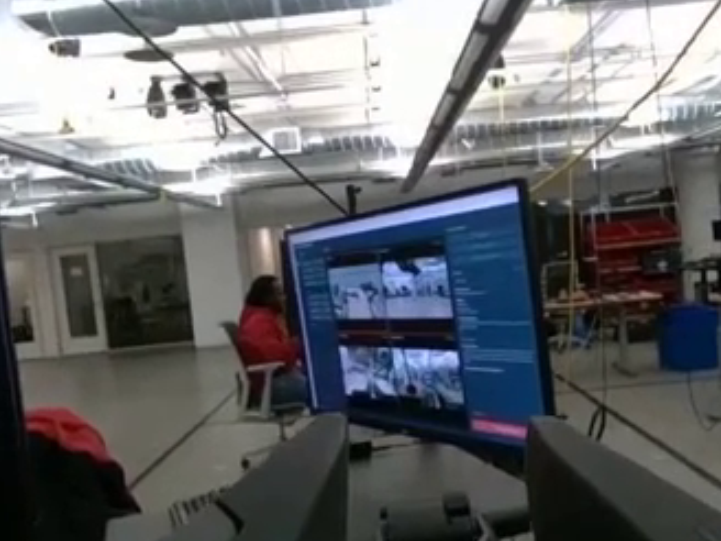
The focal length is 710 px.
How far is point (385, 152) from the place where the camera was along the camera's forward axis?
5.99m

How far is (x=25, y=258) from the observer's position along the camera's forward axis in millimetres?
5782

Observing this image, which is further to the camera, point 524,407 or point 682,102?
point 682,102

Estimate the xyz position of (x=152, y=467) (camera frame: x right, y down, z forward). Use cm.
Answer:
(-135.4, 128.4, 457.8)

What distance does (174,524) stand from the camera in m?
1.47

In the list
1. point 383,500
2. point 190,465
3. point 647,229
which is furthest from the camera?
point 647,229

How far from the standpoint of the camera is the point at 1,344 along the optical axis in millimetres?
626

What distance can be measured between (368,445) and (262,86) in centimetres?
439.5

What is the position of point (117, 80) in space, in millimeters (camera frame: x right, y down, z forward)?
(-1741, -1353, 5228)

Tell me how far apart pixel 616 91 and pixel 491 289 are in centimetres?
539.4

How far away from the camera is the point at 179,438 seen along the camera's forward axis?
16.981 feet

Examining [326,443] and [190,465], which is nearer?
[326,443]

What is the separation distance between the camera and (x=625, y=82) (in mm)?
5882

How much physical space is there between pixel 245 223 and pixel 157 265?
31.67 inches

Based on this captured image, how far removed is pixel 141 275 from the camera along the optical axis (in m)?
5.93

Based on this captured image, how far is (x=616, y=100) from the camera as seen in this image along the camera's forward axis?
5.95 m

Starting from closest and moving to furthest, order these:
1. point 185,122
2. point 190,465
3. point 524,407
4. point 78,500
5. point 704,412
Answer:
point 524,407 < point 78,500 < point 190,465 < point 704,412 < point 185,122

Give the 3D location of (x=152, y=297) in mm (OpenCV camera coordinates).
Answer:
(-1726, 236, 5948)

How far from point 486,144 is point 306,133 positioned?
149.6cm

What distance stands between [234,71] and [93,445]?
4140mm

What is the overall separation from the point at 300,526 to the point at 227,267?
609.8 cm

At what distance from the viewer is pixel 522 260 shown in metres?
1.05
